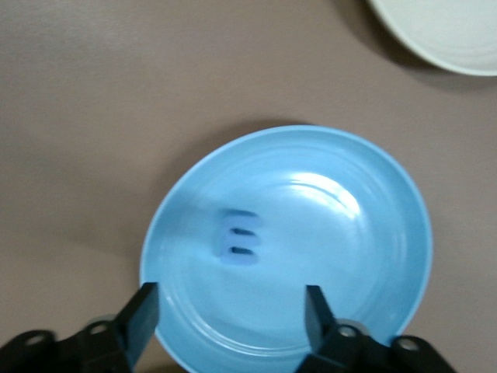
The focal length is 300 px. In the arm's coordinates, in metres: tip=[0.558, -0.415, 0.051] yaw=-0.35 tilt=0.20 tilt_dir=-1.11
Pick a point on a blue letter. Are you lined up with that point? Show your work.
Blue letter: at (240, 236)
Going straight down, the gripper lands at: (226, 265)
Gap right in the image ≈ 0.010 m
Gap up in the image ≈ 0.021 m
Image right, in the arm's axes = (cos(yaw), sin(yaw)) = (cos(-0.35), sin(-0.35)) = (0.939, -0.343)
Image up, in the arm's axes = (-sin(yaw), cos(yaw)) = (0.343, 0.939)
Move = gap right * image right + gap up * image up = 0.010 * (0.939, -0.343) + 0.021 * (0.343, 0.939) = (0.017, 0.016) m
Target = tip + move = (0.558, -0.415) + (0.017, 0.016) = (0.575, -0.399) m
Length of the move = sqrt(0.017^2 + 0.016^2) = 0.023 m
Lined up (within 0.02 m)? 0.023 >= 0.02, so no
